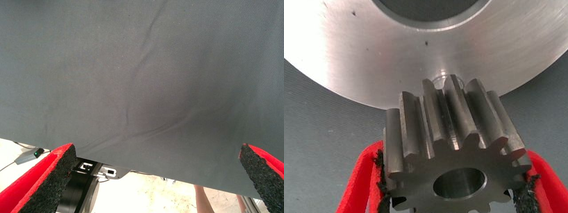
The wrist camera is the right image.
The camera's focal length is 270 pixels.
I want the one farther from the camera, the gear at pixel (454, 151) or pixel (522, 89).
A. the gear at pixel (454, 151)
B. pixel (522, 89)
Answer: B.
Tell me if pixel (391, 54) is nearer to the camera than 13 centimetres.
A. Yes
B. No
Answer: A.
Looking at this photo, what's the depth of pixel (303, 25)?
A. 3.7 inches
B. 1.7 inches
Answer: A.
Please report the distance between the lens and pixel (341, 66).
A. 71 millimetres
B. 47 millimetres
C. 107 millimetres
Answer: C.
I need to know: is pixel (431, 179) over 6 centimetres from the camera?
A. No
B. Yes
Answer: B.
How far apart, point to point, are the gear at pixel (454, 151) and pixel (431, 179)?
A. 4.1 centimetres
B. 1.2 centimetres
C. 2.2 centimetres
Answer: B.
